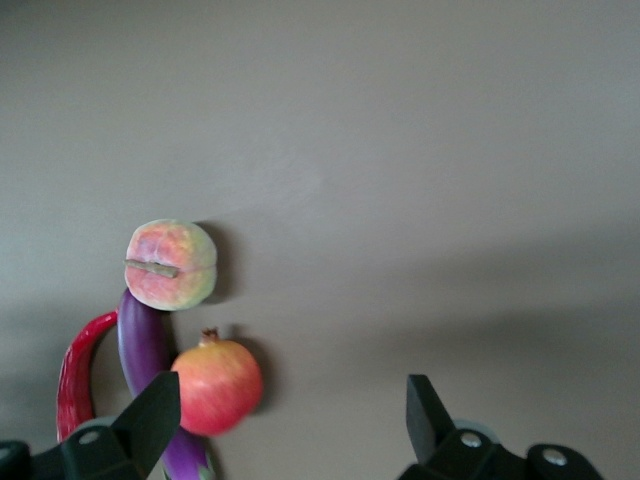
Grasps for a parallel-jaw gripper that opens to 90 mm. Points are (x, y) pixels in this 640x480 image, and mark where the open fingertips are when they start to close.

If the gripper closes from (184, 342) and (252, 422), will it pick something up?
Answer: Yes

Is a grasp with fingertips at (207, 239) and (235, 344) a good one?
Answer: No

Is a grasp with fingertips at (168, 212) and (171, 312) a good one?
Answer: Yes

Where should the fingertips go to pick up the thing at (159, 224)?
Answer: [[165, 212], [187, 315]]

